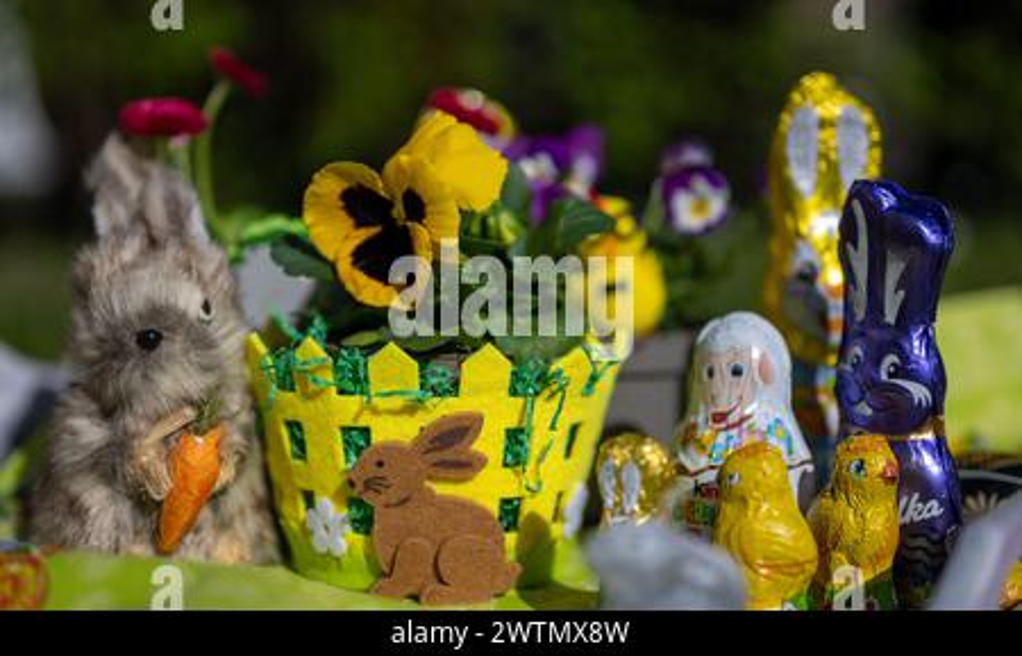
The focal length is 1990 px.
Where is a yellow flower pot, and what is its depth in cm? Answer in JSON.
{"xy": [398, 411], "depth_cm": 70.1}
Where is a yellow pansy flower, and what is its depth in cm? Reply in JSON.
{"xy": [400, 205], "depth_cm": 71.1}
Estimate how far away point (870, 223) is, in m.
0.667
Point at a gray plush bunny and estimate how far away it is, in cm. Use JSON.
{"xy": [148, 380], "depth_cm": 71.4}
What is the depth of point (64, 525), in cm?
73.4
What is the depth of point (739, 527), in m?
0.649
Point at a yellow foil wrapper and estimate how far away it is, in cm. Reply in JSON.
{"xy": [814, 209], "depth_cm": 78.4}
